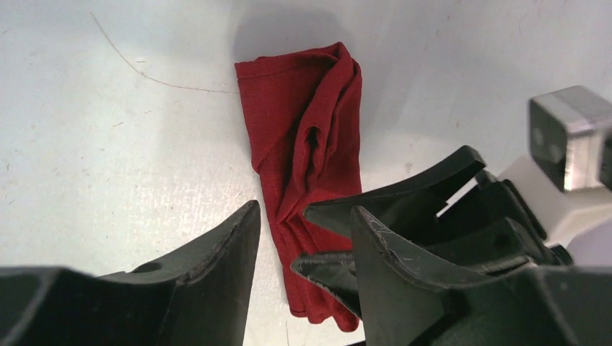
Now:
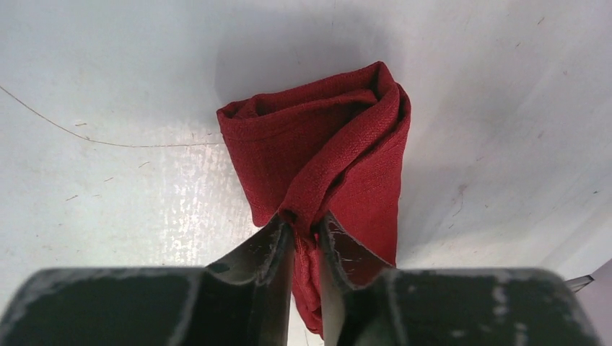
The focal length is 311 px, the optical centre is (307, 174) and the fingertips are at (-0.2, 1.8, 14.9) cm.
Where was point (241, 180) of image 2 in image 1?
[247, 117]
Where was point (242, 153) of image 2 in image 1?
[252, 88]
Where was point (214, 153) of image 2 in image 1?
[226, 101]
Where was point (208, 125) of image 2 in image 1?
[225, 76]
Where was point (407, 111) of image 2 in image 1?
[358, 67]
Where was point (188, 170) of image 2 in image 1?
[206, 113]
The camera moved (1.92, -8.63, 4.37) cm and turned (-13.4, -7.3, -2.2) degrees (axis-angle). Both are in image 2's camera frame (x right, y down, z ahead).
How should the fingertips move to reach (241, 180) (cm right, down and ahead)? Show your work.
In image 1: (247, 117)
Lens distortion: small
Corrected for the turn = (247, 117) rotated by (13.4, 7.3, 2.2) degrees = (288, 37)
Shift in y = 37 - 180 = -143 px
Pixels from centre = 37 - 174 = -137 px
Depth = (focal length · move down - pixels from centre · move ahead) / shift = (311 · (-8.63) - (-137) · 4.37) / (-143) = (-2683.93 - (-598.69)) / (-143) = -2085.24 / (-143) = 14.6 cm
Right of the camera = (x - centre x) · depth / focal length = (241 - 307) · 14.6 / 311 = -3.1 cm
Down from the camera = (y - centre y) · depth / focal length = (180 - 174) · 14.6 / 311 = 0.3 cm
From the fingertips = (right, down, depth) - fingertips = (-3.1, 0.3, 14.6) - (-0.2, 1.8, 14.9) = (-2.9, -1.5, -0.3) cm
Would closing now pinch that exact spot? maybe
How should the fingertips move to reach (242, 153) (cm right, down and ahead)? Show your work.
In image 1: (252, 88)
Lens distortion: small
Corrected for the turn = (252, 88) rotated by (13.4, 7.3, 2.2) degrees = (294, 3)
Shift in y = 3 - 153 = -150 px
Pixels from centre = 3 - 174 = -171 px
Depth = (focal length · move down - pixels from centre · move ahead) / shift = (311 · (-8.63) - (-171) · 4.37) / (-150) = (-2683.93 - (-747.27)) / (-150) = -1936.66 / (-150) = 12.9 cm
Right of the camera = (x - centre x) · depth / focal length = (242 - 307) · 12.9 / 311 = -2.7 cm
Down from the camera = (y - centre y) · depth / focal length = (153 - 174) · 12.9 / 311 = -0.9 cm
From the fingertips = (right, down, depth) - fingertips = (-2.7, -0.9, 12.9) - (-0.2, 1.8, 14.9) = (-2.5, -2.7, -2.0) cm
Would closing now pinch that exact spot? no
